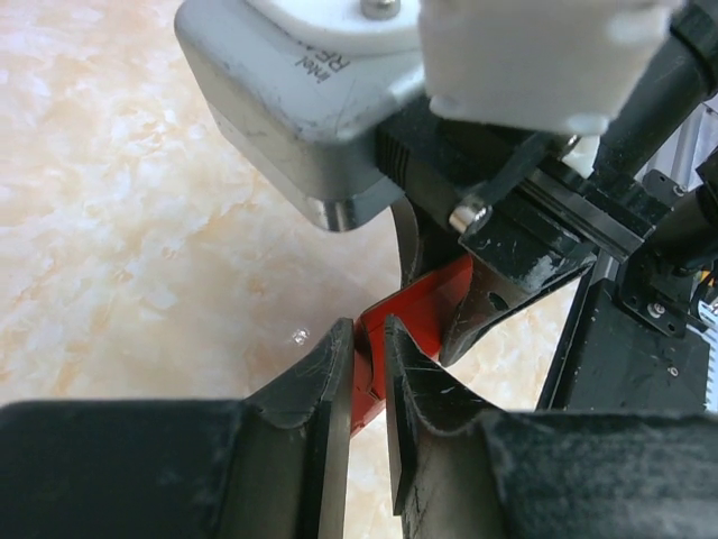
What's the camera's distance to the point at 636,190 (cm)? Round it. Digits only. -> 10
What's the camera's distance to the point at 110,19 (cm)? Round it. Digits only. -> 34
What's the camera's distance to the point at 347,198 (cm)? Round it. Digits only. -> 7
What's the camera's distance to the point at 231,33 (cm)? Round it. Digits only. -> 6
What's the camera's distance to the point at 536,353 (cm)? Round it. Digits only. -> 33
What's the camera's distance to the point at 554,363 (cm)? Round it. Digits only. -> 34
